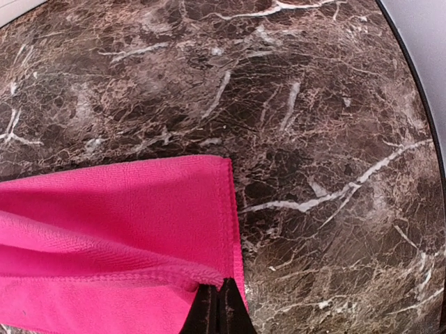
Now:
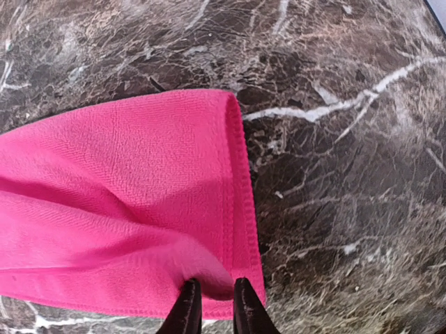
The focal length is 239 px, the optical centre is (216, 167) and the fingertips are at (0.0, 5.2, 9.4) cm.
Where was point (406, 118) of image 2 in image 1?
[381, 203]
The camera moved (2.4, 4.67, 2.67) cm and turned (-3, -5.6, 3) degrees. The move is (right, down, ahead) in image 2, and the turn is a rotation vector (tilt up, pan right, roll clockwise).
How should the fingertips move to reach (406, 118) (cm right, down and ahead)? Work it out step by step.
Same point in image 1: (381, 203)
Lens distortion: too large to triangulate
Depth ≈ 12.4 cm
Right of the camera ≈ 12.9 cm
Down from the camera ≈ -3.3 cm
From the fingertips = (right, down, depth) - fingertips = (12.9, -3.3, 12.4) - (0.0, 5.2, 9.4) = (12.9, -8.5, 3.0) cm
Would closing now pinch that exact spot? no
